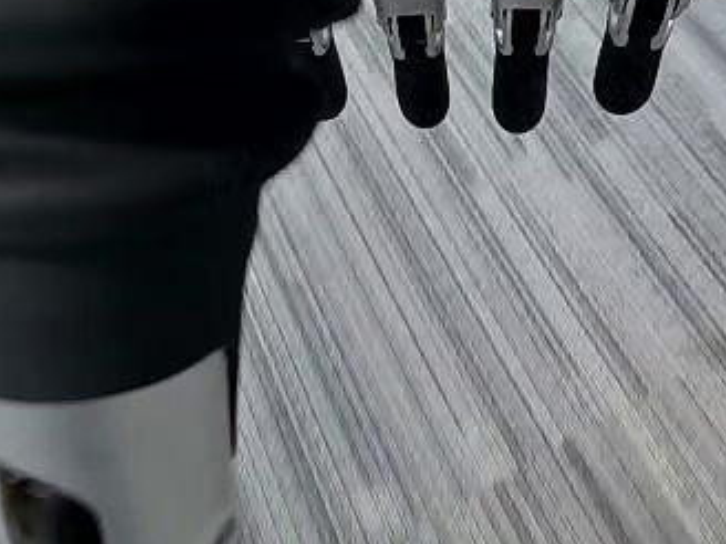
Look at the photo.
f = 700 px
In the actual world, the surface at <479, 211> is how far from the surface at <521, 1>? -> 0.502 m
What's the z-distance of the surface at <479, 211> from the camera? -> 0.651 m
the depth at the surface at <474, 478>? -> 0.571 m
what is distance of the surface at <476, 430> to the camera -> 0.584 m
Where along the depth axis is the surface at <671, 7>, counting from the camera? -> 0.145 m
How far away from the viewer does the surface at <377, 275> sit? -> 0.661 m
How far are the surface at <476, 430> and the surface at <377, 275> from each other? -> 0.173 m
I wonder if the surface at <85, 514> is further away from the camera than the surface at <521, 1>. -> No
